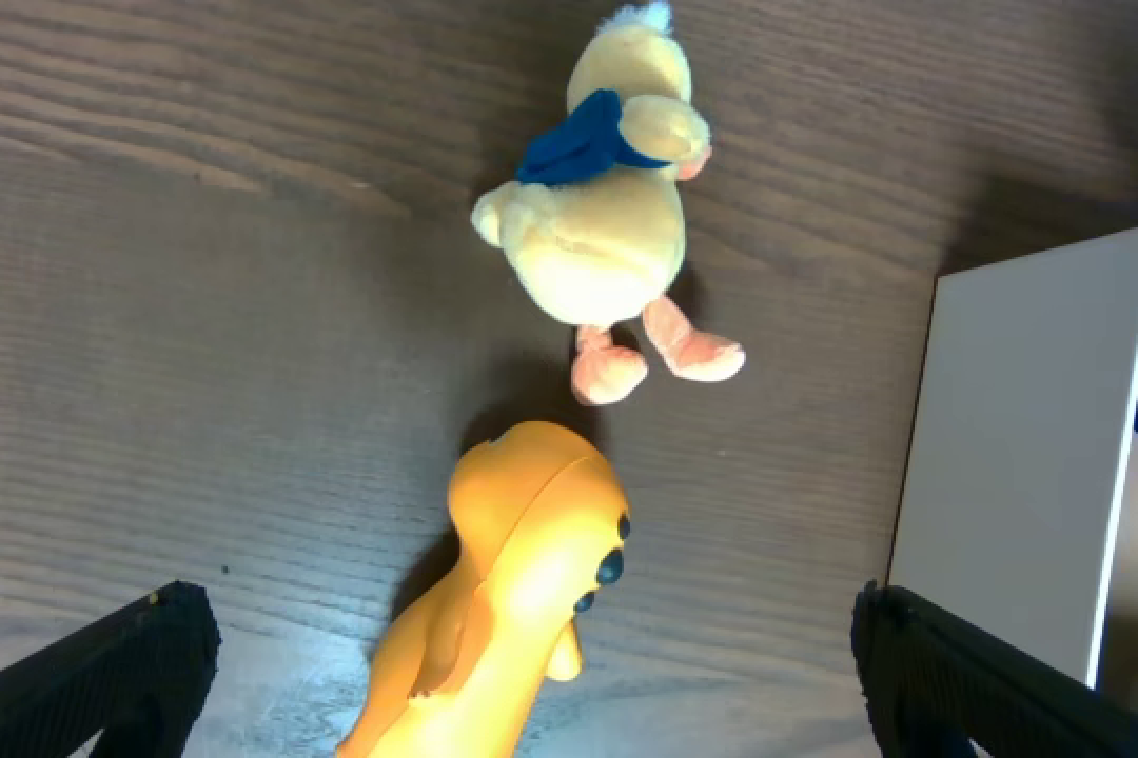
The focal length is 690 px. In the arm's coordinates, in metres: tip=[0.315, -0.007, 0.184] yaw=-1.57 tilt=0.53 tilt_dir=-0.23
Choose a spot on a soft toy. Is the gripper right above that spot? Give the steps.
Soft toy: at (586, 224)
Spot straight below the gripper: (469, 500)
Error right in the image ≈ 0.037 m
Error up in the image ≈ 0.096 m
Image right, in the arm's axes = (cos(yaw), sin(yaw)) = (cos(-1.57), sin(-1.57)) = (0.001, -1.000)
Image up, in the arm's axes = (-sin(yaw), cos(yaw)) = (1.000, 0.001)
Move = error right · image right + error up · image up = 0.037 · (0.001, -1.000) + 0.096 · (1.000, 0.001) = (0.096, -0.037) m
New position = tip + move = (0.315, -0.007) + (0.096, -0.037) = (0.411, -0.044) m
Length of the move = √(0.096² + (-0.037)²) = 0.103 m
Lined up (within 0.02 m)? 0.103 ≥ 0.02, so no
